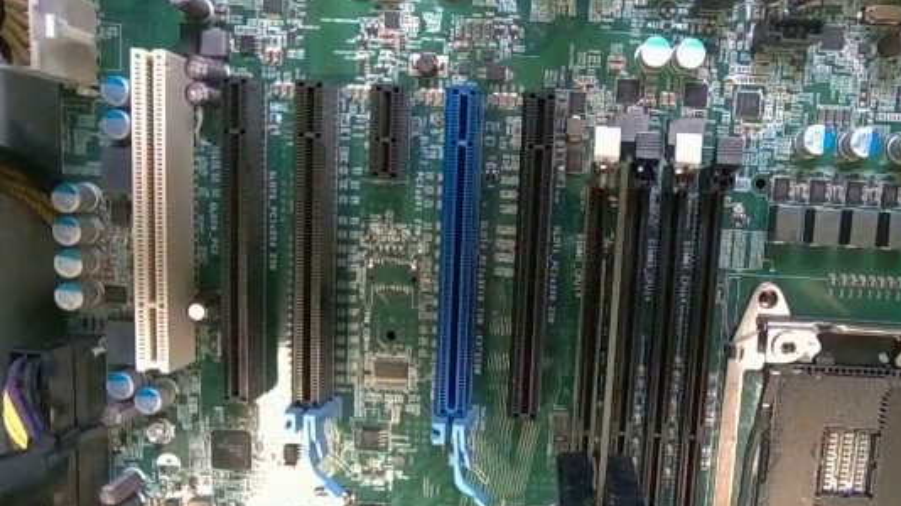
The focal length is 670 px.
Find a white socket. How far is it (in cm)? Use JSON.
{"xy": [159, 215], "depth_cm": 17.2}
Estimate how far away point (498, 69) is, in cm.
18.1
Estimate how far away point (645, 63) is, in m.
0.176
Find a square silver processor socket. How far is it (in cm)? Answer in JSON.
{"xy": [851, 441], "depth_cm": 19.3}
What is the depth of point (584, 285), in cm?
18.8
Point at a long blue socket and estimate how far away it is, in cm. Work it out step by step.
Pixel: (458, 248)
Edge pixels: (452, 422), (465, 83)
Apparent size = sqrt((465 - 452)**2 + (422 - 83)**2) = 339 px
Real size ~ 9.1 cm
Depth = focal length * real size / apparent size = 670 * 9.1 / 339 = 18.0 cm
